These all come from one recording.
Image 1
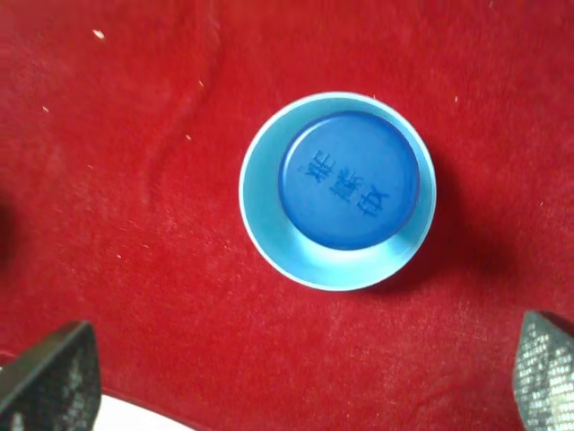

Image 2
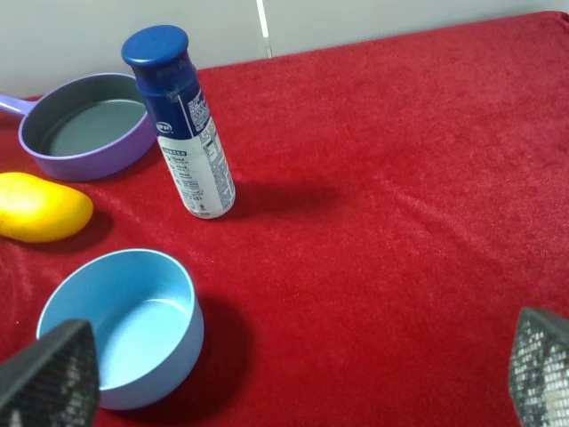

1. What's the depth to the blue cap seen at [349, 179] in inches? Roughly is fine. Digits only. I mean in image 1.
7
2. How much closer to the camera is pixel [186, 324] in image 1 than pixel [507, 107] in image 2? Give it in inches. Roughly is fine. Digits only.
6
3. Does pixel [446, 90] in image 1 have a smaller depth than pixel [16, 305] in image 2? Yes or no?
Yes
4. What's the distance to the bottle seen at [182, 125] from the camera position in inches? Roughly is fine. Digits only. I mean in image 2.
17
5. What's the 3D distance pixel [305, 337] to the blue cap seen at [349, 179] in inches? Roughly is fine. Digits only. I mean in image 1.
9
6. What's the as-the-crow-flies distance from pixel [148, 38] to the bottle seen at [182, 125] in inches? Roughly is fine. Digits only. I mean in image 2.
3
